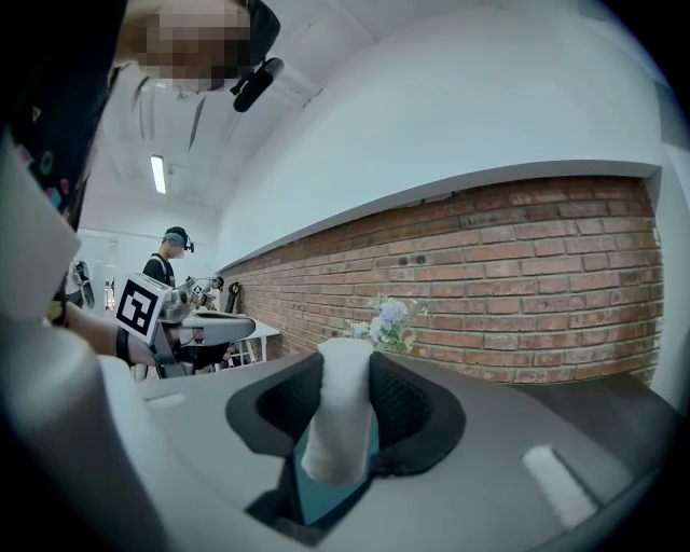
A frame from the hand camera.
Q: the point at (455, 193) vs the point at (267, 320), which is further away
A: the point at (267, 320)
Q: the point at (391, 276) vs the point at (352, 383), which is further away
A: the point at (391, 276)
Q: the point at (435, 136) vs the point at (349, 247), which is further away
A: the point at (349, 247)
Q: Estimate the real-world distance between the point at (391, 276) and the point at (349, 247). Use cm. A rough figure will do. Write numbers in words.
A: twenty-seven centimetres
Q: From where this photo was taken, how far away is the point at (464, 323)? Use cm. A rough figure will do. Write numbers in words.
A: forty-six centimetres
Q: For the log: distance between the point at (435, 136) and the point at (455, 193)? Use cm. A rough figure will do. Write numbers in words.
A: twenty-two centimetres
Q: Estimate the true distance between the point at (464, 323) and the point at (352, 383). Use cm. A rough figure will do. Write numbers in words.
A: fifty-four centimetres
